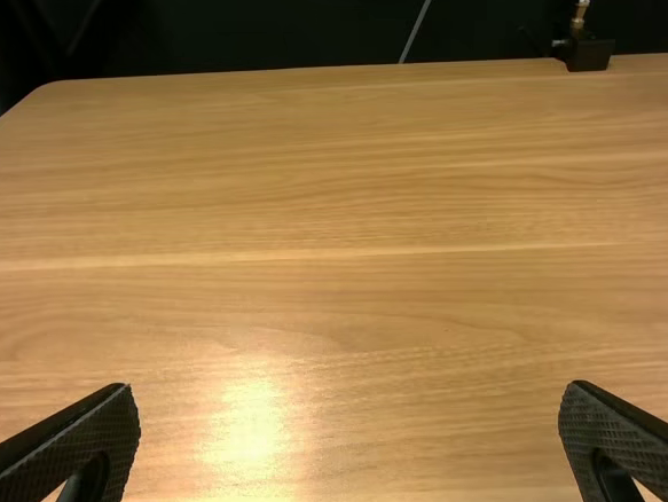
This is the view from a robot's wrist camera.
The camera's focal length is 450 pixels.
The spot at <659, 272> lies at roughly 28.1 cm from the camera.
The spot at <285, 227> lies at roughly 33.7 cm from the camera.
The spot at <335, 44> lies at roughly 60.5 cm from the camera.
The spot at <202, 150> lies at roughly 43.1 cm from the camera.
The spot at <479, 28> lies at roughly 58.7 cm from the camera.
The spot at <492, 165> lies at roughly 38.3 cm from the camera.
